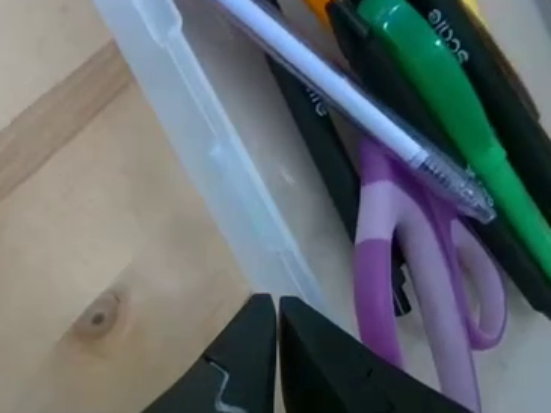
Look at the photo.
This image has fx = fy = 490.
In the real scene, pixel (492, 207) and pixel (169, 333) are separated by 9.9 cm, point to point.
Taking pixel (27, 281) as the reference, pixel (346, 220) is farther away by 3.3 cm.
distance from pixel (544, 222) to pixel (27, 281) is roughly 15.1 cm
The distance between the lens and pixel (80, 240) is 11.7 cm.
